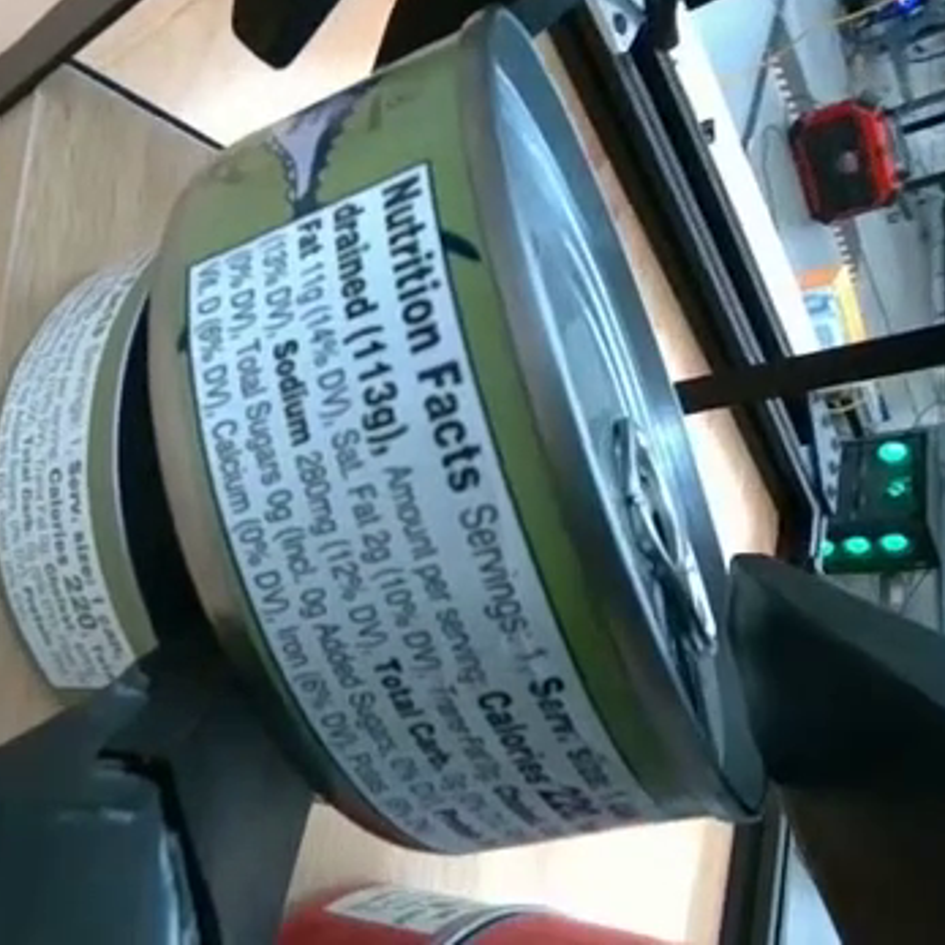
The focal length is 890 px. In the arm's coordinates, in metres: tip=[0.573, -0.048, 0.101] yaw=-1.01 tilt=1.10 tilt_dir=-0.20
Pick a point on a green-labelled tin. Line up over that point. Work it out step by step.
Green-labelled tin: at (445, 532)
Spot straight below the gripper: (68, 656)
Offset right in the image: about -0.034 m, after correcting for the viewing angle (in raw pixels, the point is right of the landing spot)
Offset up in the image: about 0.000 m
Image right, in the arm's axes = (cos(yaw), sin(yaw)) = (cos(-1.01), sin(-1.01)) = (0.532, -0.847)
Image up, in the arm's axes = (-sin(yaw), cos(yaw)) = (0.847, 0.532)
Move = offset right * image right + offset up * image up = -0.034 * (0.532, -0.847) + 0.000 * (0.847, 0.532) = (-0.018, 0.029) m
Goal = tip + move = (0.573, -0.048) + (-0.018, 0.029) = (0.555, -0.019) m
Distance to move = sqrt((-0.018)^2 + 0.029^2) = 0.034 m
Lined up already (within 0.02 m)? 0.034 >= 0.02, so no
